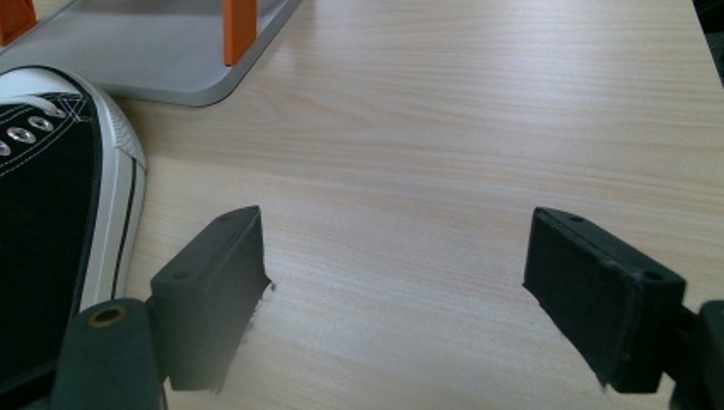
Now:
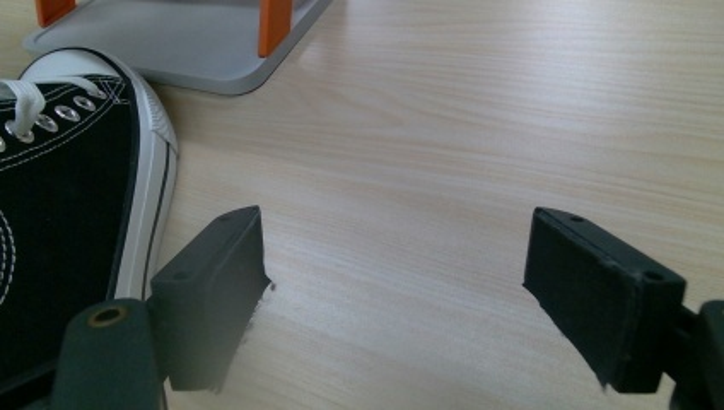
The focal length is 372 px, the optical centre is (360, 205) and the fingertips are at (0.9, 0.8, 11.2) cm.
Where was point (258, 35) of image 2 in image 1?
[223, 43]
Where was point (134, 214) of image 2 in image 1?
[98, 234]
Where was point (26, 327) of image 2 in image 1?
out of view
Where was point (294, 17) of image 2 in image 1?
[260, 24]
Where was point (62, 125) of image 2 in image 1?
[15, 148]
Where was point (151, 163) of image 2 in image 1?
[115, 180]
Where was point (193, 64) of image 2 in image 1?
[157, 76]
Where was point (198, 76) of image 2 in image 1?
[163, 88]
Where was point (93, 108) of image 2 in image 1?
[50, 128]
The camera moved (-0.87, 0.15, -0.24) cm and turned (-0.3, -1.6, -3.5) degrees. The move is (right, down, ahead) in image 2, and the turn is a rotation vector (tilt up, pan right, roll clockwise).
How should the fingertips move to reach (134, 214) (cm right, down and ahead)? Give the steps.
Same point in image 1: (98, 234)
Lens distortion: small
Without the rotation = (98, 234) rotated by (0.3, 1.6, 3.5) degrees = (112, 216)
Parallax in x = 112 − 134 = -22 px
Pixels from centre = 112 − 360 = -248 px
Depth = (focal length × move right − pixels from centre × move ahead) / parallax = (372 × (-0.87) − (-248) × (-0.24)) / (-22) = (-323.64 − 59.52) / (-22) = -383.16 / (-22) = 17.4 cm
Right of the camera = (x − centre x) × depth / focal length = (134 − 360) × 17.4 / 372 = -10.6 cm
Down from the camera = (y − centre y) × depth / focal length = (214 − 205) × 17.4 / 372 = 0.4 cm
Offset = (right, down, depth) − fingertips = (-10.6, 0.4, 17.4) − (0.9, 0.8, 11.2) = (-11.5, -0.4, 6.2) cm
If I closed now, would that point be between the fingertips? no
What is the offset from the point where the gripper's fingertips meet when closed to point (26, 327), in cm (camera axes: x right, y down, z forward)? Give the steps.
Same point in image 1: out of view, so can't triangulate
Estimated depth ≈ 11.7 cm
Right of the camera = (x − centre x) × depth / focal length = (26 − 360) × 11.7 / 372 = -10.5 cm
Down from the camera = (y − centre y) × depth / focal length = (327 − 205) × 11.7 / 372 = 3.8 cm
Offset = (right, down, depth) − fingertips = (-10.5, 3.8, 11.7) − (0.9, 0.8, 11.2) = (-11.4, 3.0, 0.5) cm
If I closed now, would that point be between the fingertips? no
